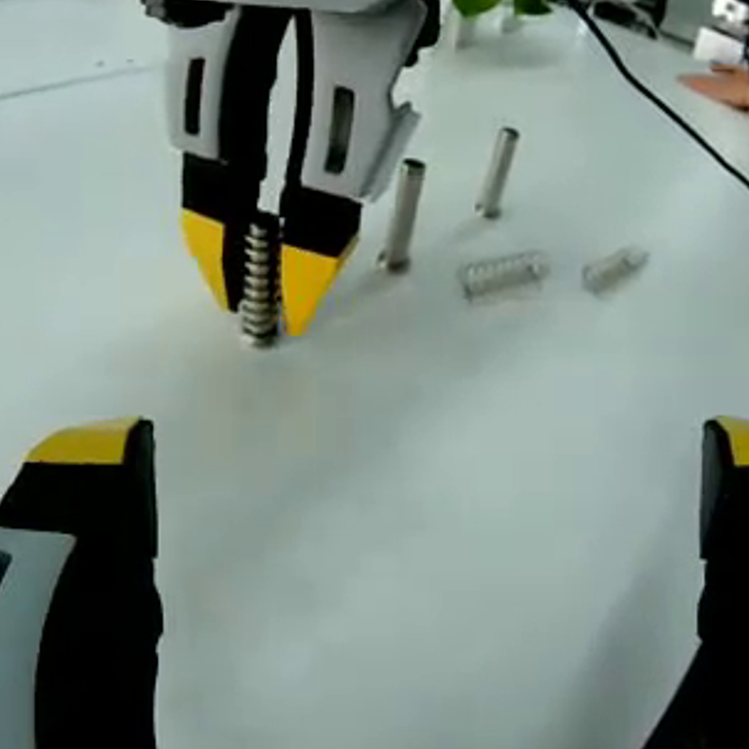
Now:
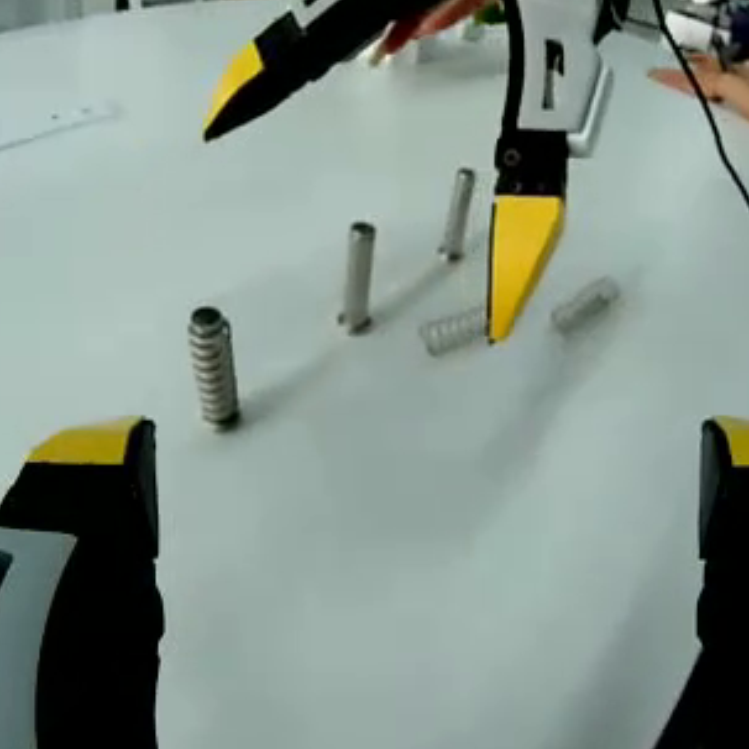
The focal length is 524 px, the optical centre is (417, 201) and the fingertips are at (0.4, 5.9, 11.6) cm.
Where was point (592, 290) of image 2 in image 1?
[621, 255]
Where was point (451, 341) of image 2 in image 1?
[487, 284]
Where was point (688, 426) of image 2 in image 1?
[694, 420]
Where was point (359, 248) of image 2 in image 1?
[407, 186]
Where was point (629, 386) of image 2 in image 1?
[654, 346]
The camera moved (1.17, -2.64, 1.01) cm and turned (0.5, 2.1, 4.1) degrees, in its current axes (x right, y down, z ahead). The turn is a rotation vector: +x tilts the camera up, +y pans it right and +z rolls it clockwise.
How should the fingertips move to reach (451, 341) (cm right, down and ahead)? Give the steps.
In image 1: (487, 284)
Lens distortion: small
With the camera's turn undone = (487, 284) rotated by (-0.5, -2.1, -4.1) degrees = (474, 284)
Disparity in y = 284 - 341 = -57 px
Pixels from centre = 284 - 201 = 83 px
Depth = (focal length * move down - pixels from centre * move ahead) / disparity = (524 * (-2.64) - 83 * 1.01) / (-57) = (-1383.36 - 83.83) / (-57) = -1467.19 / (-57) = 25.7 cm
Right of the camera ~ 1.7 cm
Down from the camera ~ 7.0 cm
Offset = (right, down, depth) - fingertips = (1.7, 7.0, 25.7) - (0.4, 5.9, 11.6) = (1.3, 1.1, 14.1) cm
Would closing now pinch that exact spot? no
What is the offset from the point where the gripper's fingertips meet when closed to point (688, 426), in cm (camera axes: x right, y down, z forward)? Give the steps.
In image 1: (694, 420)
Lens distortion: too large to triangulate
Depth by eye ~ 21.6 cm
Right of the camera ~ 13.4 cm
Down from the camera ~ 11.1 cm
Offset = (right, down, depth) - fingertips = (13.4, 11.1, 21.6) - (0.4, 5.9, 11.6) = (13.0, 5.2, 10.0) cm
Would closing now pinch that exact spot? no
